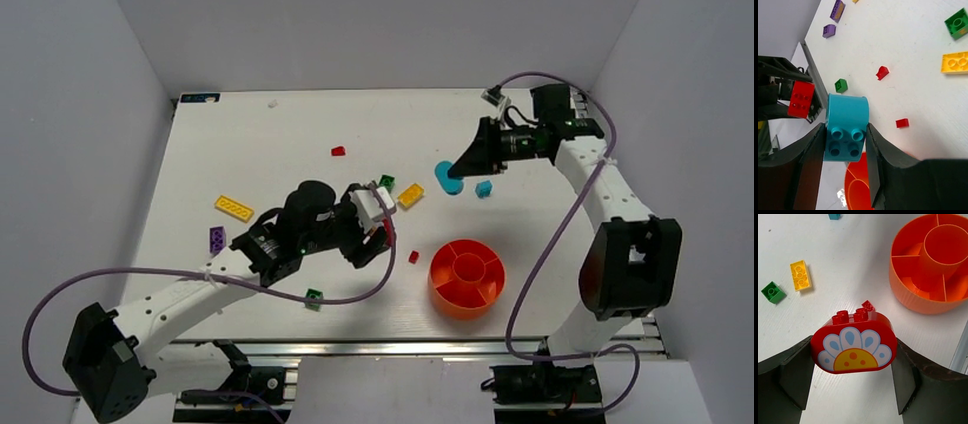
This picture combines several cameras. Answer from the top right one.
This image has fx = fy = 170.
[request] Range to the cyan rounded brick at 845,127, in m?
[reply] 0.130 m.
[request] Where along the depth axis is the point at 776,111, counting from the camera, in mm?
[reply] 293 mm.
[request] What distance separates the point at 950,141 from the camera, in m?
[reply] 0.295 m.
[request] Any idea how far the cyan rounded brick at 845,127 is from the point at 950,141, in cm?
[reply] 23.5 cm.
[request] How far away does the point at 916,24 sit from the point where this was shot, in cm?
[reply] 36.2 cm.
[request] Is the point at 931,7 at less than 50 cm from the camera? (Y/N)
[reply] Y.
